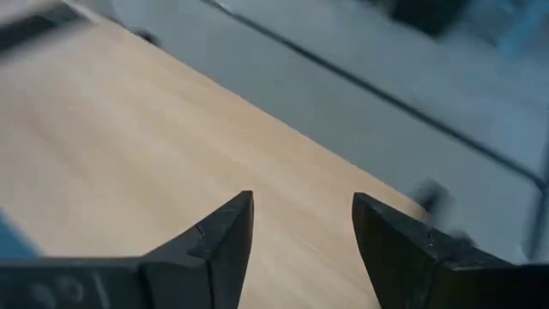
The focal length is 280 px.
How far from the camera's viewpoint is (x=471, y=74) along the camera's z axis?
1.358m

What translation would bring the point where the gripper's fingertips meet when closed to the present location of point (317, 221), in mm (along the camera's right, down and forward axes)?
(19, 30, 99)

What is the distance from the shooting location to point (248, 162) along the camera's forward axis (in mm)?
230

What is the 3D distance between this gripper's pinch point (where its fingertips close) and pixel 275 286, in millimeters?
98

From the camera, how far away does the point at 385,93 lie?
1.239m

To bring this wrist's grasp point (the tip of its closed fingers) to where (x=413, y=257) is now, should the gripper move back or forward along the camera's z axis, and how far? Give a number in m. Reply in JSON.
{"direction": "back", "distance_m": 0.044}

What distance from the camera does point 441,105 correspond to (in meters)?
1.216

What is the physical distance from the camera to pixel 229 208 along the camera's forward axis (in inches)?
3.48

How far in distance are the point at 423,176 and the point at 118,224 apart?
1.115 metres

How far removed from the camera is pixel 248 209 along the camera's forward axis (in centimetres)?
9.1

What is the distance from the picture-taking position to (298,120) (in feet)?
3.801

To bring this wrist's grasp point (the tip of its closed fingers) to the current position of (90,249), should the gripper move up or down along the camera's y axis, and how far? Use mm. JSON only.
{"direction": "down", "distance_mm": 43}

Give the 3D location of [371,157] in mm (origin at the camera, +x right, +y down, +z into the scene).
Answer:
(372, 4, 1100)

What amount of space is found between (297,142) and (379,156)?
94.2 cm

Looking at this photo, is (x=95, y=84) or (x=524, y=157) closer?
(x=95, y=84)

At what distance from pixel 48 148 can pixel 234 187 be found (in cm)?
15.2

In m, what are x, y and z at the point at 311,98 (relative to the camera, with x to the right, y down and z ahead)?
(0.152, -0.257, 1.238)

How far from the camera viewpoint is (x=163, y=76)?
27.7 cm

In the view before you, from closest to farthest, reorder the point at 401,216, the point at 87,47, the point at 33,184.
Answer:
the point at 401,216 → the point at 33,184 → the point at 87,47

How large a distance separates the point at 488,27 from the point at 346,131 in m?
0.978

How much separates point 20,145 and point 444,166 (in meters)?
1.254

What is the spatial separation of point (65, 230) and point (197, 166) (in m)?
0.097

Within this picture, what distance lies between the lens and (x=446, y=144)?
3.861 ft

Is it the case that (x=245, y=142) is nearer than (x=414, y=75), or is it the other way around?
(x=245, y=142)

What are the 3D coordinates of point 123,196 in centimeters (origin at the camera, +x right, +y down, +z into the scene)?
(-11.4, 3.0, 20.4)

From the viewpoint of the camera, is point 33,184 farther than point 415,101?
No

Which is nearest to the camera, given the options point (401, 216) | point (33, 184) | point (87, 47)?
point (401, 216)
